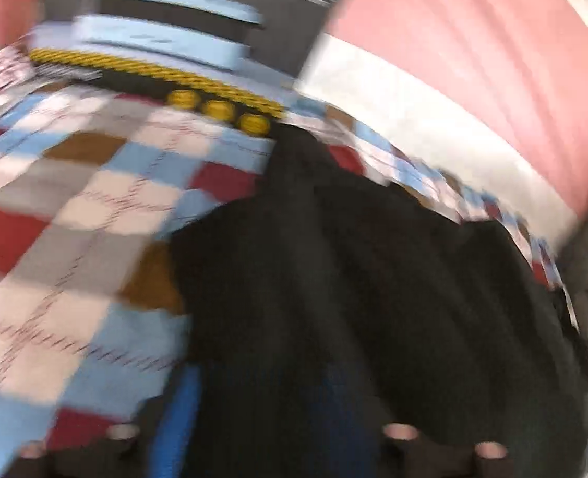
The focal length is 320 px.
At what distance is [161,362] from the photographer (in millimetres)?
172

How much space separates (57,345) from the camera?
0.145m

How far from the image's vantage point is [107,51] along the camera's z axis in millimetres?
337

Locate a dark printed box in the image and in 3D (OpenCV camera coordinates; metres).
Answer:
[170,32], at (-0.146, -0.275, 0.330)

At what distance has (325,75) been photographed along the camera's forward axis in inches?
22.34

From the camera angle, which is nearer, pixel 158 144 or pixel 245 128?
pixel 158 144

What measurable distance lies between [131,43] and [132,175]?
0.727 ft

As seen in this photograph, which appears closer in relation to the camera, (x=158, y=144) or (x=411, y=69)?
(x=158, y=144)

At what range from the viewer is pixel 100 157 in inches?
10.87

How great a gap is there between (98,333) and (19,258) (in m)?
0.090

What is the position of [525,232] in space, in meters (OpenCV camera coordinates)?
(0.658, -0.045, 0.737)

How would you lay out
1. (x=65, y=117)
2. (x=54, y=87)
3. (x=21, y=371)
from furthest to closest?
(x=54, y=87) → (x=65, y=117) → (x=21, y=371)

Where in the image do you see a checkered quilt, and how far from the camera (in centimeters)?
(29, 266), 16.7 centimeters

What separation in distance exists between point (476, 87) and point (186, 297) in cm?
69.6

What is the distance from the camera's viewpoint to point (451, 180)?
0.677m

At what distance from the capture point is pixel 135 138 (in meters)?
0.320

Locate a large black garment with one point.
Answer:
(368, 293)

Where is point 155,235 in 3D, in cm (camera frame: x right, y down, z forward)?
(-11.1, -0.5, 24.3)

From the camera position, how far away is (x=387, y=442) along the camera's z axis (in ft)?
0.227

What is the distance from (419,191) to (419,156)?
16.7 cm
